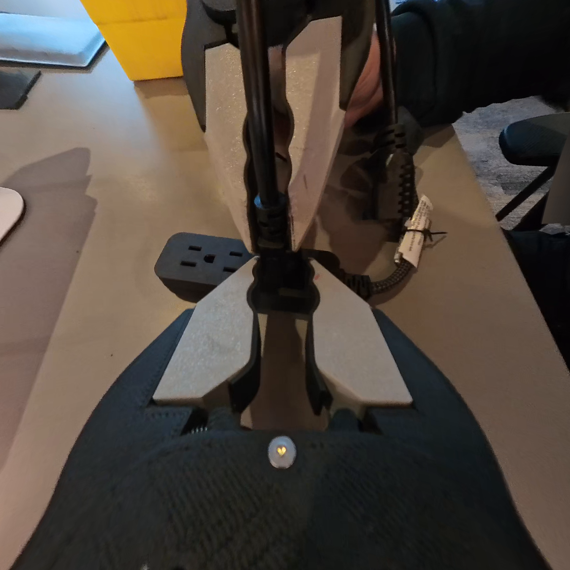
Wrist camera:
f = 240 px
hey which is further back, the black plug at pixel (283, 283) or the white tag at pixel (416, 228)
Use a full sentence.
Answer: Measured from the camera, the farther of the black plug at pixel (283, 283) and the white tag at pixel (416, 228) is the white tag.
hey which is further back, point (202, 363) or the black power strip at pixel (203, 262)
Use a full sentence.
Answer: Measured from the camera, the farther of point (202, 363) and the black power strip at pixel (203, 262) is the black power strip at pixel (203, 262).
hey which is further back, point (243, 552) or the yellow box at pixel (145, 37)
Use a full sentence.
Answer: Measured from the camera, the farther of point (243, 552) and the yellow box at pixel (145, 37) is the yellow box at pixel (145, 37).
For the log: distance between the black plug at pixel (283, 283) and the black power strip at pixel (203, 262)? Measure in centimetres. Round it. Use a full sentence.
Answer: In the real scene, the black plug at pixel (283, 283) and the black power strip at pixel (203, 262) are separated by 6 cm, point to point.
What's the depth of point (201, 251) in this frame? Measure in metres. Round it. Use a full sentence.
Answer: Relative to the camera, point (201, 251) sits at a depth of 0.16 m.
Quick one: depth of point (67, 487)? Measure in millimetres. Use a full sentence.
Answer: Seen from the camera, point (67, 487) lies at a depth of 48 mm.
